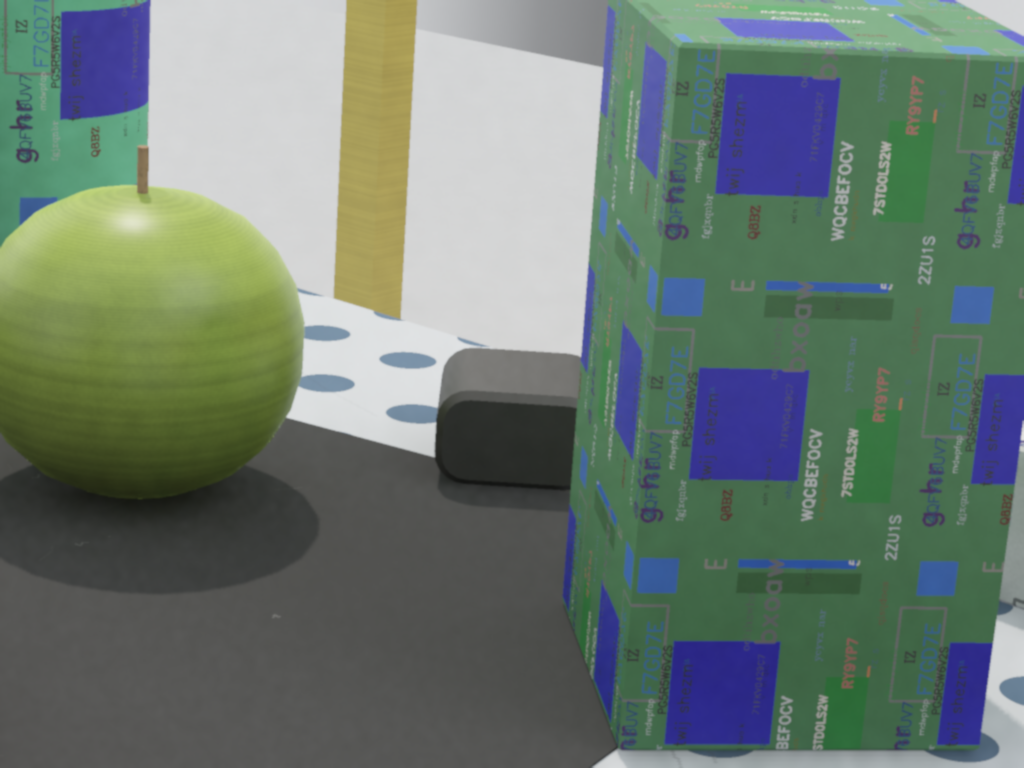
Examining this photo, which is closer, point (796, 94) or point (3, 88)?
point (796, 94)

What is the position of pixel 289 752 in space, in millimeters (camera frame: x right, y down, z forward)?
(-39, 65, 421)

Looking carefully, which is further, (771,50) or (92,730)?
(92,730)

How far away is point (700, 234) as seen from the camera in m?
0.40

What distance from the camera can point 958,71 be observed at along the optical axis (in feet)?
1.30

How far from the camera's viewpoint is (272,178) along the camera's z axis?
4562 mm

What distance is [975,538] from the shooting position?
1.394 feet

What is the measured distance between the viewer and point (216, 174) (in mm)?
4563

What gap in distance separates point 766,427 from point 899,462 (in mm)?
25

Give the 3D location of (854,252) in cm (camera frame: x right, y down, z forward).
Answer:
(5.8, -2.2, 40.5)

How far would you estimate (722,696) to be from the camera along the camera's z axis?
0.43m

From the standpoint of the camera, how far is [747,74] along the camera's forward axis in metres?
0.39

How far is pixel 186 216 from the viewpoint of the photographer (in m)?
0.51

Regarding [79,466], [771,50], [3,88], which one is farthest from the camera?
[3,88]

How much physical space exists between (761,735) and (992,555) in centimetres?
5.2

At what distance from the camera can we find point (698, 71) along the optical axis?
0.39 m

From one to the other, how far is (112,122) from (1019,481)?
26.2 centimetres

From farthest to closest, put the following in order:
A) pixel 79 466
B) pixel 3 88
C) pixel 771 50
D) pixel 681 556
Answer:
1. pixel 3 88
2. pixel 79 466
3. pixel 681 556
4. pixel 771 50

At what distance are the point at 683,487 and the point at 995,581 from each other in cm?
6.1

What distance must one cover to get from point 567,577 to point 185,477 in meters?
0.09

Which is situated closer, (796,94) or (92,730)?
(796,94)

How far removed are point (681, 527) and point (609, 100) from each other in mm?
86

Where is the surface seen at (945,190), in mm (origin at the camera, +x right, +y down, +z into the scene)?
(73, -33, 404)
